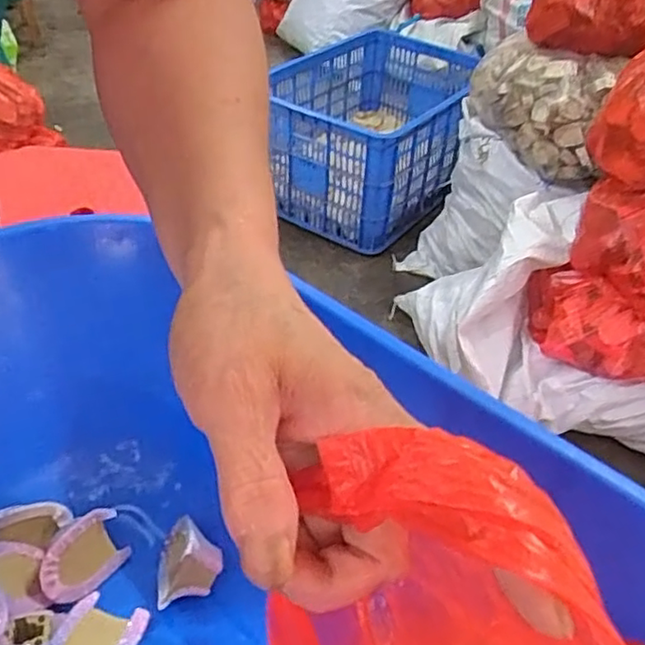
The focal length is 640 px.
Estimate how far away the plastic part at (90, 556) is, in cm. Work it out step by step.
Opposite edges: (38, 579), (116, 514)
True size ~ 6.4 cm
Apparent size = sqrt((116 - 38)**2 + (579 - 514)**2) = 102 px
Distance = focal length * true size / apparent size = 640 * 6.4 / 102 = 40.2 cm
